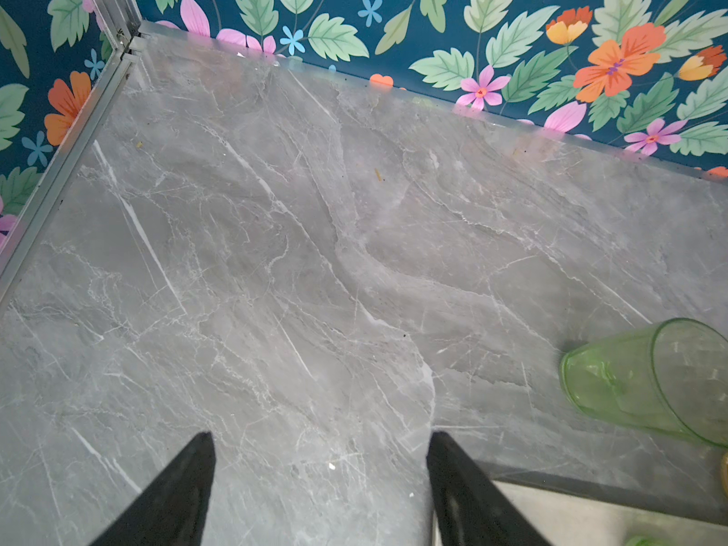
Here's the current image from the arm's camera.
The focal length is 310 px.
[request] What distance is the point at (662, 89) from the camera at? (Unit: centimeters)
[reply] 41.9 centimeters or so.
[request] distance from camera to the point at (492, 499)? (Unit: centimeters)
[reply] The camera is 7.0 centimeters from the point at (492, 499).
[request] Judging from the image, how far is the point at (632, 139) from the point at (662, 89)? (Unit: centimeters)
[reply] Around 7.4 centimeters, point to point.
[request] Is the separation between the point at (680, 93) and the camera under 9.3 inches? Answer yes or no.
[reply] no
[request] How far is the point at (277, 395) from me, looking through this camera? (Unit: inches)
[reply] It's roughly 10.2 inches from the lens.
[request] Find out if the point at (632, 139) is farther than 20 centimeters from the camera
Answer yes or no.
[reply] yes
